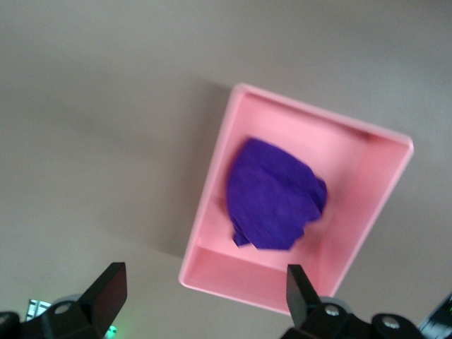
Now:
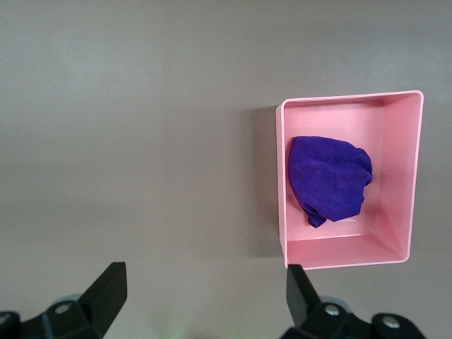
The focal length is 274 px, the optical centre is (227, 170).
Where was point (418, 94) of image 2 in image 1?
[407, 147]
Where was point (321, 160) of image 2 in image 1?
[271, 175]
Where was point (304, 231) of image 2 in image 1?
[225, 244]
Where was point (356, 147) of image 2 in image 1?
[316, 176]
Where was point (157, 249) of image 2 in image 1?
[53, 203]
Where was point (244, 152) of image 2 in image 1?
[186, 132]
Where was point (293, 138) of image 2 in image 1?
[248, 137]
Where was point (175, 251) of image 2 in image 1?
[73, 212]
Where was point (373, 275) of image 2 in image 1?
[282, 313]
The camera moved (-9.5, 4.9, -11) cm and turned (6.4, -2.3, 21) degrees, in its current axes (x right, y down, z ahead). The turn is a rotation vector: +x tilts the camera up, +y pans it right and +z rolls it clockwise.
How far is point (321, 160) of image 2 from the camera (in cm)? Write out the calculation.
Match in image 1: (271, 175)
Lens distortion: small
With the camera's turn undone = (271, 175) rotated by (-6.4, 2.3, -21) degrees = (287, 187)
Disparity in x = 287 - 321 = -34 px
Pixels from centre = 287 - 227 = 60 px
Depth = (focal length * move right - pixels from centre * move ahead) / disparity = (274 * (-9.5) - 60 * (-11)) / (-34) = (-2603 - (-660)) / (-34) = -1943 / (-34) = 57.1 cm
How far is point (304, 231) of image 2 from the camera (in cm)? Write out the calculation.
Match in image 1: (225, 244)
Lens distortion: small
With the camera's turn undone = (225, 244) rotated by (-6.4, 2.3, -21) degrees = (269, 271)
Disparity in y = 271 - 231 = 40 px
Pixels from centre = 271 - 170 = 101 px
Depth = (focal length * move down - pixels from centre * move ahead) / disparity = (274 * 4.9 - 101 * (-11)) / 40 = (1342.6 - (-1111)) / 40 = 2453.6 / 40 = 61.3 cm
